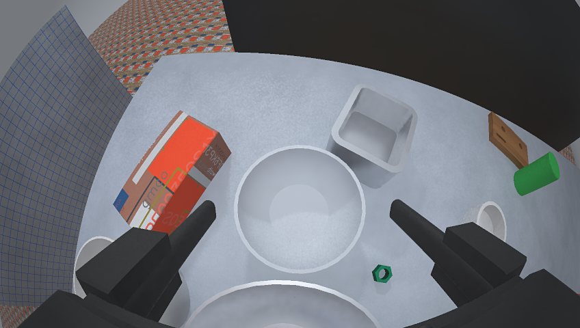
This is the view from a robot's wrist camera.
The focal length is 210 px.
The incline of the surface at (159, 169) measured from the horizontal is 0°.
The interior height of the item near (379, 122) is 4.0 cm.
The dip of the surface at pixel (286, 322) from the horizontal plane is 3°.
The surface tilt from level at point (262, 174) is 64°.
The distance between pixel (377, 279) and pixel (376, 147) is 13.1 cm.
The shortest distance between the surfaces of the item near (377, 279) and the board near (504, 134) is 26.3 cm.
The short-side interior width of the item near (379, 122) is 5.8 cm.
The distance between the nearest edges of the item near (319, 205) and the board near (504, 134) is 26.6 cm.
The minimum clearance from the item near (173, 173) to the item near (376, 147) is 9.6 cm.
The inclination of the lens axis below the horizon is 67°.
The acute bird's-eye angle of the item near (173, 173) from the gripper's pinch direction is 59°.
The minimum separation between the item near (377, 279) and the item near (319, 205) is 4.5 cm.
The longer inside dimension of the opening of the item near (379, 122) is 6.9 cm.
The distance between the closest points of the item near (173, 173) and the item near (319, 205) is 4.0 cm.
